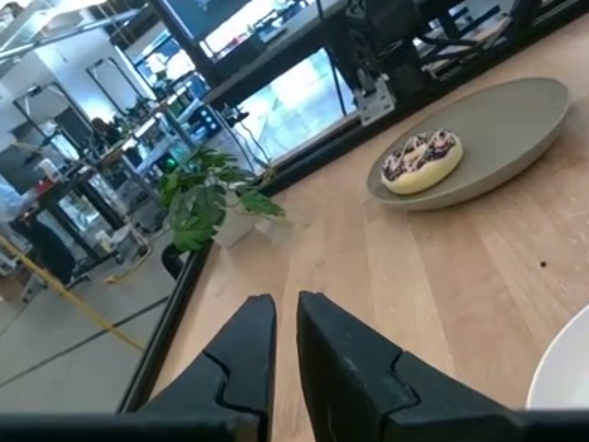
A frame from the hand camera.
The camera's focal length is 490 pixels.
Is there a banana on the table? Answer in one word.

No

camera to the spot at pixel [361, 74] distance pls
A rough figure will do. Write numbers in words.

six hundred eighty-nine millimetres

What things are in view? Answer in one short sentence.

There is a toy donut on a grey-green plate, part of a white dish, a potted plant, black gripper fingers, and a wooden table in a workshop.

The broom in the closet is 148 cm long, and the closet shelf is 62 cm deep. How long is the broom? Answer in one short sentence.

The broom is 148 cm long.

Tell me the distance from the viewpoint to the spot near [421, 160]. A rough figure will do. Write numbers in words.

four hundred seventy-eight millimetres

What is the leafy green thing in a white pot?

A plant

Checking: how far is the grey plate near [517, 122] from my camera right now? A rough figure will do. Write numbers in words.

four hundred seventy-two millimetres

